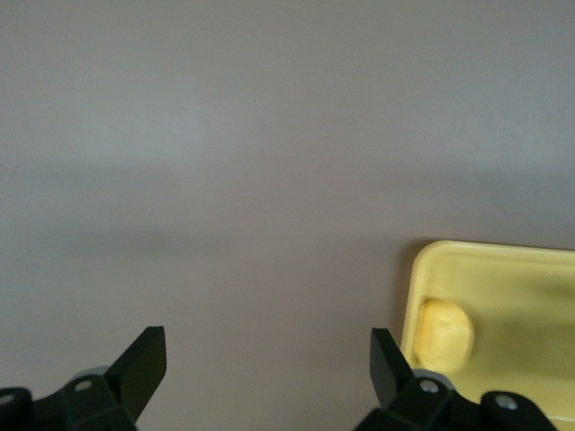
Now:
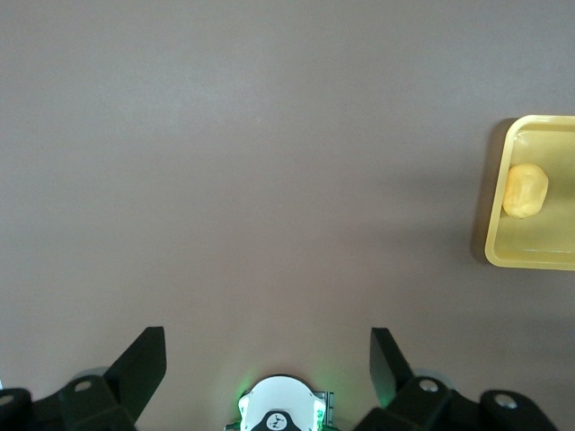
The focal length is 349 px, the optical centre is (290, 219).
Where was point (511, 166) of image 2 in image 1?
[425, 300]
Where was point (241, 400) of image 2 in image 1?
out of view
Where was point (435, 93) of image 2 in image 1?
[324, 204]
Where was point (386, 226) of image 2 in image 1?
[269, 363]
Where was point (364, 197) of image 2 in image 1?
[239, 325]
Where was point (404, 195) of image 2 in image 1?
[290, 327]
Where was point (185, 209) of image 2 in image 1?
[25, 323]
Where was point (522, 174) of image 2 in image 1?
[436, 319]
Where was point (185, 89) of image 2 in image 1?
[21, 181]
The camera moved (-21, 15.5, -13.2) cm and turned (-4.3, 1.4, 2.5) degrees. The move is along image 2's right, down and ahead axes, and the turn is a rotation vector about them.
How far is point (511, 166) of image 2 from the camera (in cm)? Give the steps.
Match in image 1: (425, 300)
Lens distortion: small
With the camera's turn undone = (425, 300) rotated by (4.3, -1.4, -2.5) degrees = (416, 267)
Disparity in y = 267 - 166 = 101 px
Pixels from centre = 267 - 219 = 48 px
Depth = (focal length * move down - pixels from centre * move ahead) / disparity = (349 * 15.5 - 48 * (-13.2)) / 101 = (5409.5 - (-633.6)) / 101 = 6043.1 / 101 = 59.8 cm
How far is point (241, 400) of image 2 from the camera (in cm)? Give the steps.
Match in image 1: out of view, so can't triangulate
Depth ≈ 74.4 cm
